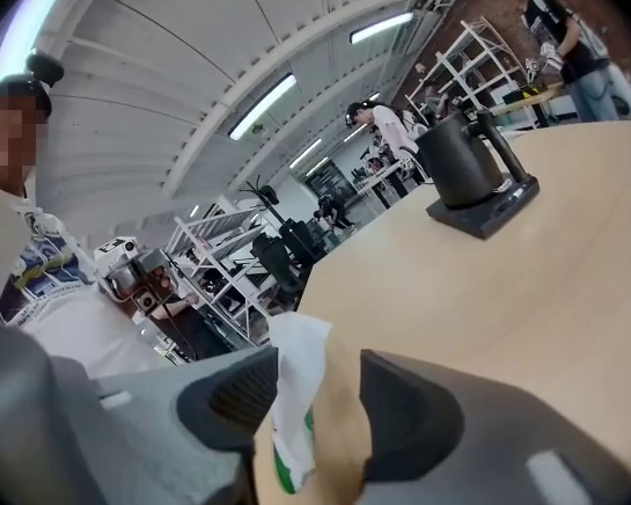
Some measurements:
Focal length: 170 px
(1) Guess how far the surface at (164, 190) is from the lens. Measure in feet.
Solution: ~7.0 feet
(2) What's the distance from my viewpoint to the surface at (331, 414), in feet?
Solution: ~0.5 feet
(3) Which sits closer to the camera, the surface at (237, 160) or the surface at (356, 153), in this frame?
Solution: The surface at (237, 160)
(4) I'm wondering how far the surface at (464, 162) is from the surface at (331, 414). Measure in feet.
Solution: ~1.4 feet
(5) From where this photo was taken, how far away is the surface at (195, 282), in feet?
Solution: ~6.5 feet
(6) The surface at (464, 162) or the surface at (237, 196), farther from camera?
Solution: The surface at (237, 196)
